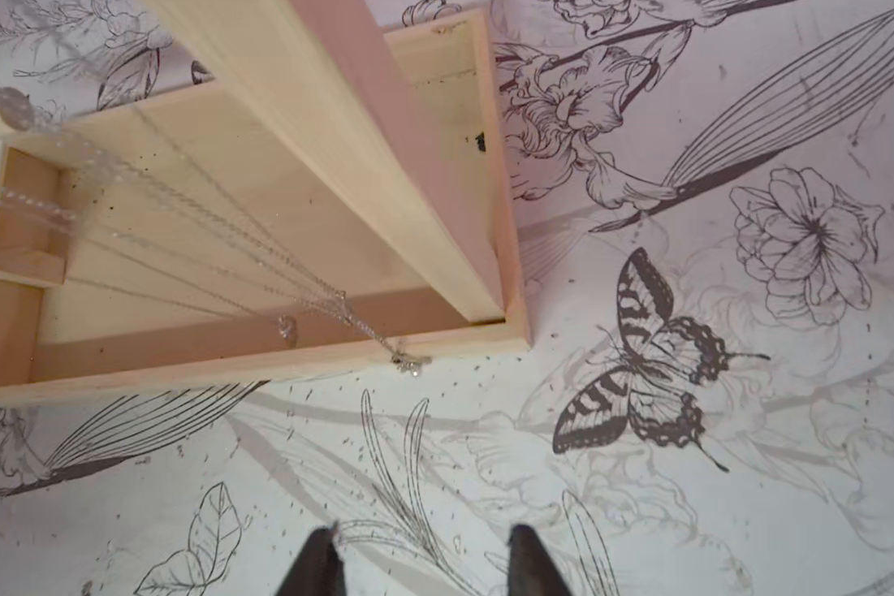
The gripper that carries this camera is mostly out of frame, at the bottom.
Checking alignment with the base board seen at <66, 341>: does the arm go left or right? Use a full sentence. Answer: In the photo, the base board seen at <66, 341> is found to the left of the gripper.
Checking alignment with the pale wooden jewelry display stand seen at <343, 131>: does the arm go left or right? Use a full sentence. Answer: In the photo, the pale wooden jewelry display stand seen at <343, 131> is found to the left of the gripper.
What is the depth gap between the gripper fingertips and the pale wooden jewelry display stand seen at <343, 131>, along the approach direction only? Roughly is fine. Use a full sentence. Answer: The forward offset of the pale wooden jewelry display stand seen at <343, 131> from the gripper's fingertips along the approach axis is 1 inch.
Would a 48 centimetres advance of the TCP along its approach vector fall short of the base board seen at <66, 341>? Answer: No.
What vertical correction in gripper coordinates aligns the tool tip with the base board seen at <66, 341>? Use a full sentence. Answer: The up/down move of the end effector in its own frame that lines it up with the base board seen at <66, 341> is 10.5 centimetres down.
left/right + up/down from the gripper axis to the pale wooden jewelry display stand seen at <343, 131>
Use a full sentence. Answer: In the gripper's own frame, pointing the fingers straight at the pale wooden jewelry display stand seen at <343, 131> calls for a shift of 1.3 centimetres left and 6.4 centimetres up.
